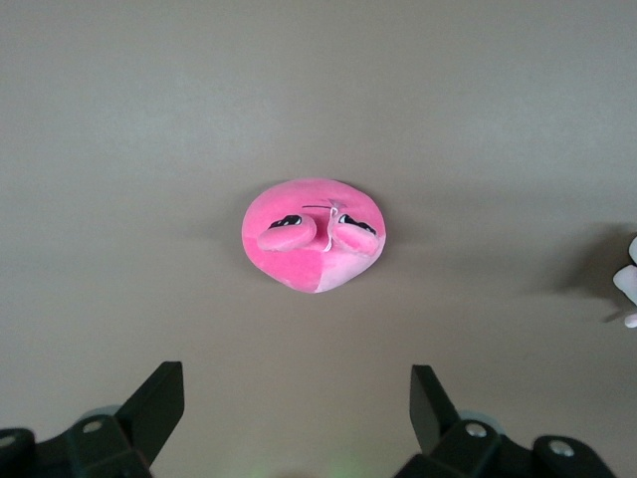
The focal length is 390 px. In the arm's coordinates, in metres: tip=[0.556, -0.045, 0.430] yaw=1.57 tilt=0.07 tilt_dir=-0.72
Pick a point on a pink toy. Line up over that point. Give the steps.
Pink toy: pixel (313, 231)
Where the gripper would land: (325, 260)
Error right in the picture ≈ -0.010 m
Error up in the picture ≈ 0.038 m
Picture right, in the arm's axes = (cos(yaw), sin(yaw)) = (cos(1.57), sin(1.57)) = (0.001, 1.000)
Picture up, in the arm's axes = (-sin(yaw), cos(yaw)) = (-1.000, 0.001)
Move = error right × picture right + error up × picture up = -0.010 × (0.001, 1.000) + 0.038 × (-1.000, 0.001) = (-0.038, -0.010) m
New position = tip + move = (0.556, -0.045) + (-0.038, -0.010) = (0.518, -0.055) m
Length of the move = √((-0.038)² + (-0.010)²) = 0.039 m
Lined up to begin with (within 0.02 m)? 0.039 ≥ 0.02, so no
